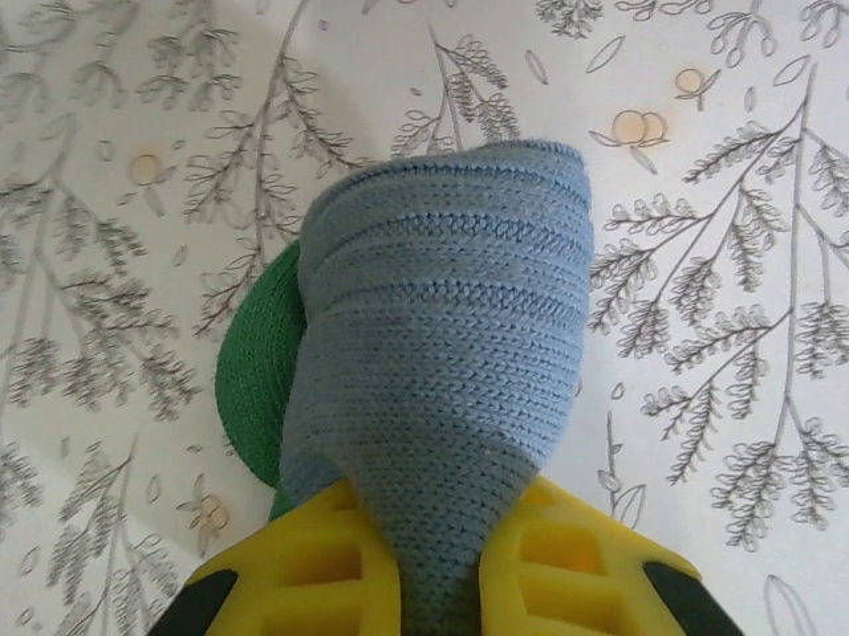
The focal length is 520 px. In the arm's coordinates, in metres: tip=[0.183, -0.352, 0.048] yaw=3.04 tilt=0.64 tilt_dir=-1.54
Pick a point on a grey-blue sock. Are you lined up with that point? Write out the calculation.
Grey-blue sock: at (445, 345)
Going straight down, the gripper lands at: (451, 483)
Offset right in the image ≈ 0.004 m
Offset up in the image ≈ 0.026 m
Image right, in the arm's axes = (cos(yaw), sin(yaw)) = (cos(3.04), sin(3.04)) = (-0.995, 0.101)
Image up, in the arm's axes = (-sin(yaw), cos(yaw)) = (-0.101, -0.995)
Move = offset right * image right + offset up * image up = 0.004 * (-0.995, 0.101) + 0.026 * (-0.101, -0.995) = (-0.007, -0.025) m
Target = tip + move = (0.183, -0.352) + (-0.007, -0.025) = (0.176, -0.377) m
Length of the move = sqrt((-0.007)^2 + (-0.025)^2) = 0.026 m
Lined up (within 0.02 m)? 0.026 >= 0.02, so no
